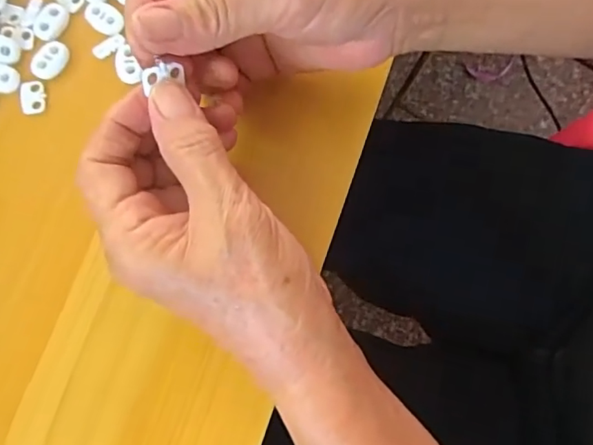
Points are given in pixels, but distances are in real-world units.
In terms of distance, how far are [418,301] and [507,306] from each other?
2.60 inches

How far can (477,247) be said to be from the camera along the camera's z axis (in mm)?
412

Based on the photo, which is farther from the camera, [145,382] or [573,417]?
[573,417]

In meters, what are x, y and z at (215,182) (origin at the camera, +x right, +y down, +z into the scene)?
(-0.030, -0.015, 0.193)

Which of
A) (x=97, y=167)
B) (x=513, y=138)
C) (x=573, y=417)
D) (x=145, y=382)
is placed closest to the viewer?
(x=97, y=167)

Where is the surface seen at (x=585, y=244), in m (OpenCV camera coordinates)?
(0.214, 0.017, 0.386)

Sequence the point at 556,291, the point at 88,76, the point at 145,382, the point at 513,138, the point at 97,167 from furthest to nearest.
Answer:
the point at 513,138
the point at 556,291
the point at 88,76
the point at 145,382
the point at 97,167

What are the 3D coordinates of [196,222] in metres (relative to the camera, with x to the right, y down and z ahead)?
(-0.037, 0.000, 0.192)

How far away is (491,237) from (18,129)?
0.339 meters

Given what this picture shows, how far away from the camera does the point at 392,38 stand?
0.795ft

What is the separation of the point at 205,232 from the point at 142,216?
29 mm

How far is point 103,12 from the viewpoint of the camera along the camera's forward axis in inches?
11.09

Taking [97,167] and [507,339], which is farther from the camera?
[507,339]

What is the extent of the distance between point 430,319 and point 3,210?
12.04 inches

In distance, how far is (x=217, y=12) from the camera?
20.2 cm

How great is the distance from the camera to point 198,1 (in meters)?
0.202

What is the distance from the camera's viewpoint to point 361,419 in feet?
0.667

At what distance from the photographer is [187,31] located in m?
0.203

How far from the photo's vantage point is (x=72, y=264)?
0.863 feet

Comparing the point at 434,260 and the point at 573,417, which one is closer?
the point at 573,417

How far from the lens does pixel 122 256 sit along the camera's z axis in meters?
0.195

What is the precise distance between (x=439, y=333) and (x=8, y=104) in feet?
1.086

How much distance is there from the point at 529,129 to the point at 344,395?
528mm
